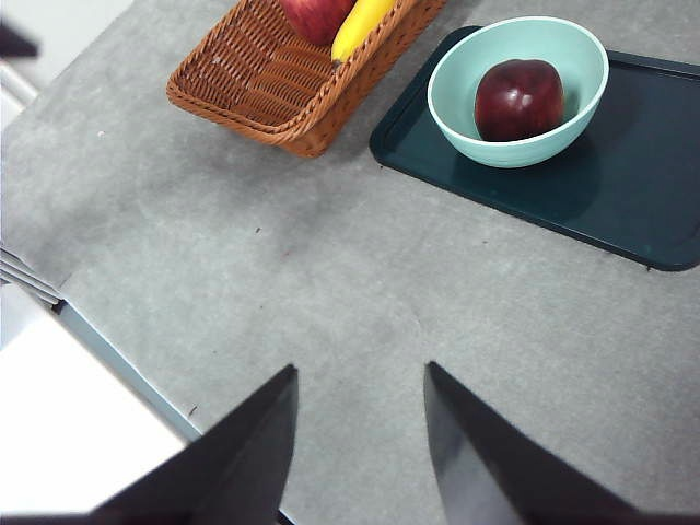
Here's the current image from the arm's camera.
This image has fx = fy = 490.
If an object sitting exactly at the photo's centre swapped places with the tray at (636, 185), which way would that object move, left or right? right
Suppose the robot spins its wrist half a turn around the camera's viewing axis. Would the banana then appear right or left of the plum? right
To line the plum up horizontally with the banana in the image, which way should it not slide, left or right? right
